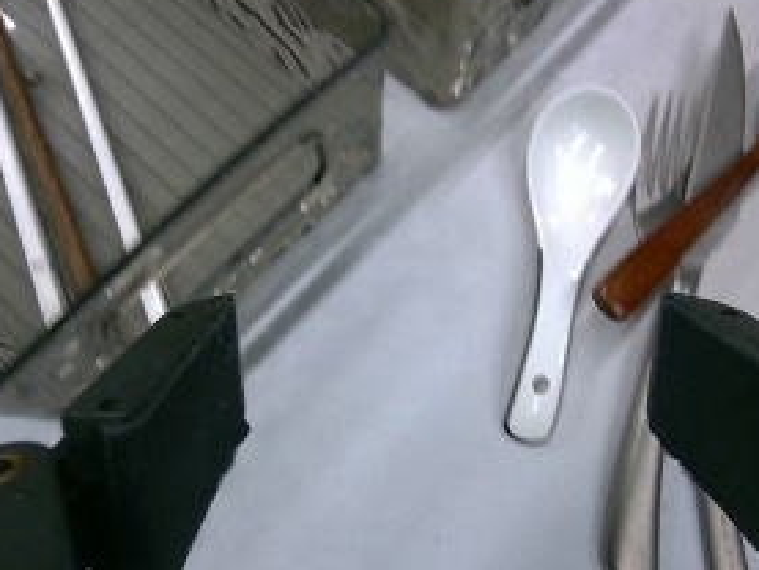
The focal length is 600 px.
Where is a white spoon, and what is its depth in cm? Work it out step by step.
Position in the image: (582, 141)
Edges: (513, 433), (599, 87)
Apparent size = √((599 − 513)² + (433 − 87)²) = 357 px
Real size ≈ 13.4 cm
Distance = focal length × real size / apparent size = 600 × 13.4 / 357 = 22.5 cm
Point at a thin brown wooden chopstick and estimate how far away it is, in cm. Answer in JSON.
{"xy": [78, 267], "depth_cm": 21.9}
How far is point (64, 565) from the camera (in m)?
0.05
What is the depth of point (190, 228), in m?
0.16
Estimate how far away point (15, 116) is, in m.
0.24
